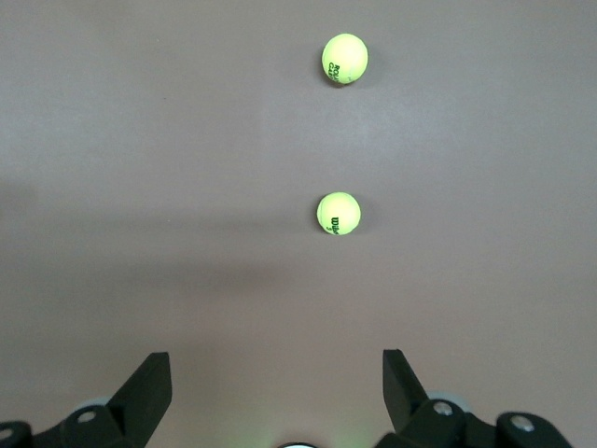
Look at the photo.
Find the distance between the surface at (564, 70) and the camera. Report lengths in metres. Tell me briefly.
=> The camera is separated from the surface at (564, 70) by 0.558 metres.
Report the depth value at the surface at (174, 53). Report lengths in metres. Tell me briefly.
=> Seen from the camera, the surface at (174, 53) lies at a depth of 0.572 metres.
What's the depth to the surface at (403, 259), in metres? Tell me briefly.
=> In this image, the depth of the surface at (403, 259) is roughly 0.617 metres.
So how far away from us is the surface at (143, 276) in this picture, in metres? Tell me briefly.
=> The camera sees the surface at (143, 276) at a depth of 0.635 metres.
